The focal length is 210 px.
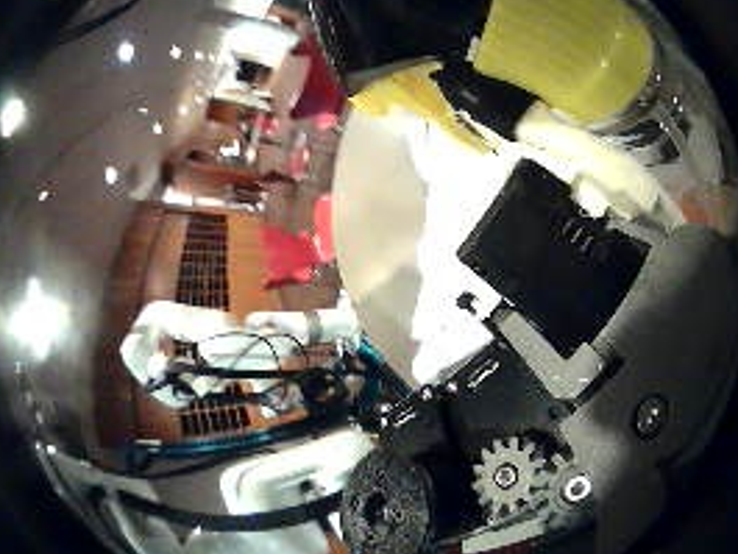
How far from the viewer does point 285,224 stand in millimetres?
3138

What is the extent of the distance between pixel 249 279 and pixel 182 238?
1510 millimetres

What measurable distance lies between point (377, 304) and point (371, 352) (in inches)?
9.49

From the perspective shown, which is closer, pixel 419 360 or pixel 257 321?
pixel 419 360

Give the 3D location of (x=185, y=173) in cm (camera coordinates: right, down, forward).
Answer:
(-418.3, -226.6, 348.2)

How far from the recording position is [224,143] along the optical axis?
4158 mm

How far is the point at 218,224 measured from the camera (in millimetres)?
3545

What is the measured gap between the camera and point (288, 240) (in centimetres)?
137.7

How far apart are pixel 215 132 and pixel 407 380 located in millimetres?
6537

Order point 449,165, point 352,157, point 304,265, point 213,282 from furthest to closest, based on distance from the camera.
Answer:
point 213,282, point 304,265, point 352,157, point 449,165

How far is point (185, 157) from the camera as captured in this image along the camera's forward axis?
379.0 centimetres

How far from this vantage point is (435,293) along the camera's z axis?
33.6cm

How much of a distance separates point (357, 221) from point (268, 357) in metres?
0.401

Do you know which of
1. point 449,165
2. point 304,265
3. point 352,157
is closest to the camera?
point 449,165

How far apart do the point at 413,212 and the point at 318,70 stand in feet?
4.593

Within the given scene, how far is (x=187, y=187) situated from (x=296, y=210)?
10.569 ft

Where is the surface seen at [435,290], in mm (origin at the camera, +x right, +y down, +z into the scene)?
(108, 23, 337)

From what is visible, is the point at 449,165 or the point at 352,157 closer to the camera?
the point at 449,165

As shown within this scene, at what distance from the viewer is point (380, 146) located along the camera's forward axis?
47.0 centimetres

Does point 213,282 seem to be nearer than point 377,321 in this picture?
No

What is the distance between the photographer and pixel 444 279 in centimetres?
32.4

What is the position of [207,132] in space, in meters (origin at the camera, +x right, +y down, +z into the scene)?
(-4.141, -3.622, 3.797)

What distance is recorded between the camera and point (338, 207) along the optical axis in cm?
62.5
